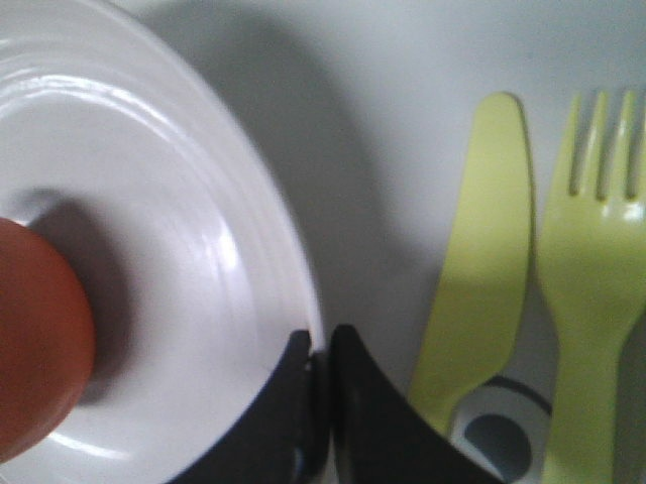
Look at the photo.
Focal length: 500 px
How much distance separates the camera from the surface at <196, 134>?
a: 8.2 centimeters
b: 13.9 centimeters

b

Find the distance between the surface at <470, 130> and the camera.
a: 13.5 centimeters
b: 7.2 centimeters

a

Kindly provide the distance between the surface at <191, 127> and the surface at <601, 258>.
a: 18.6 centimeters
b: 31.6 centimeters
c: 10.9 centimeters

c

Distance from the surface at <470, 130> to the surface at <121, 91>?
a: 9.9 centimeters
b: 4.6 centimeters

a

